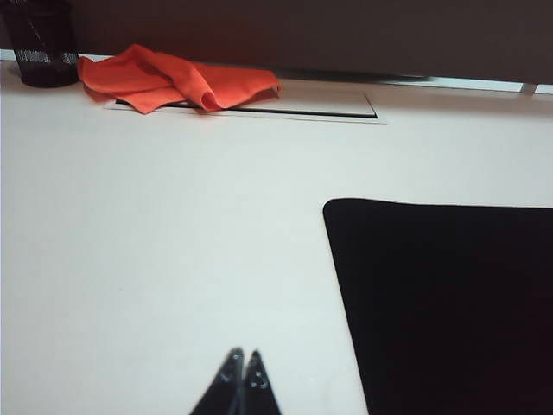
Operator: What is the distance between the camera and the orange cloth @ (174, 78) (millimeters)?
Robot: 569 millimeters
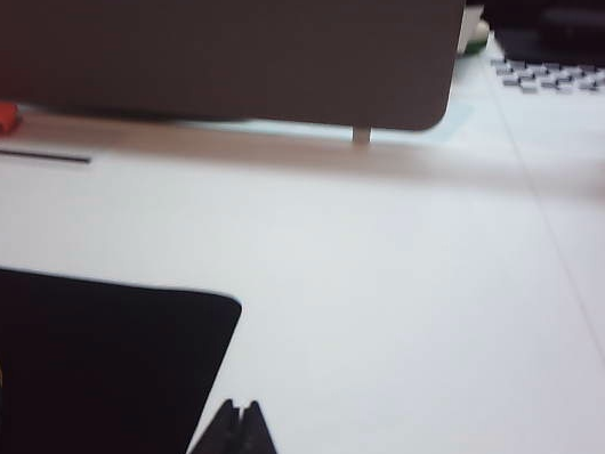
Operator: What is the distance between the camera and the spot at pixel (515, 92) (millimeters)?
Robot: 890 millimeters
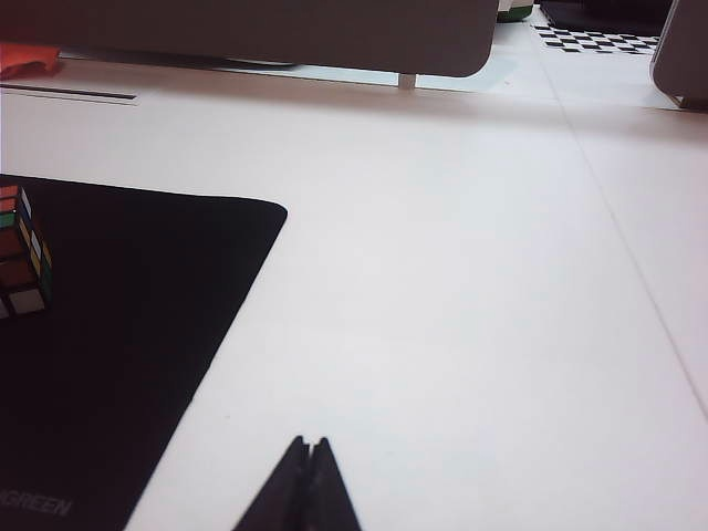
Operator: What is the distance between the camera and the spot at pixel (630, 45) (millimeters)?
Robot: 932 millimeters
